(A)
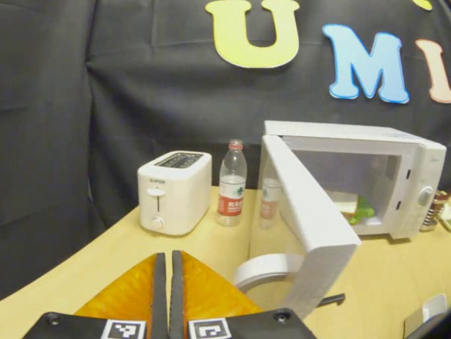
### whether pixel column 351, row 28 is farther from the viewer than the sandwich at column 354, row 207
yes

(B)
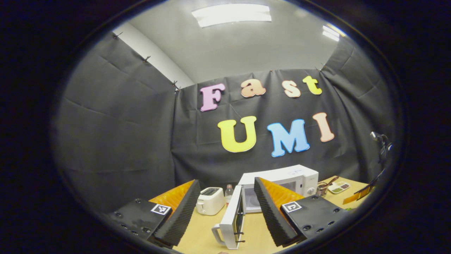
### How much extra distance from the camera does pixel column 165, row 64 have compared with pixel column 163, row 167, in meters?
approximately 0.922 m

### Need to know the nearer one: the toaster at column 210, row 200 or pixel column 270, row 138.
the toaster at column 210, row 200

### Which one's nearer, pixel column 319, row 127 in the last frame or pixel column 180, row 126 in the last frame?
pixel column 319, row 127 in the last frame

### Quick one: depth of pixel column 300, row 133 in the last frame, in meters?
approximately 0.838 m

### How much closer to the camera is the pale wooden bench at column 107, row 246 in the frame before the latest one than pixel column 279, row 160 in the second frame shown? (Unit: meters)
0.350 m

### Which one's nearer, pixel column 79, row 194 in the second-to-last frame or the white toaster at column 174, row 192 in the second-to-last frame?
the white toaster at column 174, row 192 in the second-to-last frame

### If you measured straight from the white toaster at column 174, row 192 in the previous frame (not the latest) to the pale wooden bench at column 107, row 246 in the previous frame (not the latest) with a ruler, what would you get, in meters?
approximately 0.214 m

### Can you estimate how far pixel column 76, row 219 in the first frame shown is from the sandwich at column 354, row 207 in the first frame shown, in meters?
approximately 0.917 m

